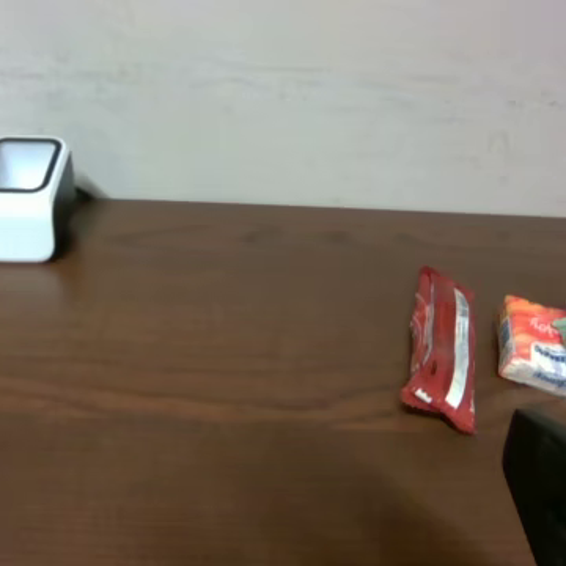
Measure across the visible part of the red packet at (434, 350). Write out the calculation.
True span ~ 4.2 cm
Edge pixels: (412, 350), (474, 350)
Span in the image = 474 - 412 = 62 px
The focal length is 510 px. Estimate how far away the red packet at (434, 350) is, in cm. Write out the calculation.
Distance from the camera = focal length * true span / span in the image = 510 * 4.2 / 62 = 34.5 cm
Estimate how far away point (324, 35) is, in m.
0.517
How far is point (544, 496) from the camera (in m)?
0.080
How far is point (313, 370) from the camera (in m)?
0.368
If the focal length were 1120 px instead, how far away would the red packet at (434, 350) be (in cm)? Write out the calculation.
Distance from the camera = focal length * true span / span in the image = 1120 * 4.2 / 62 = 75.9 cm
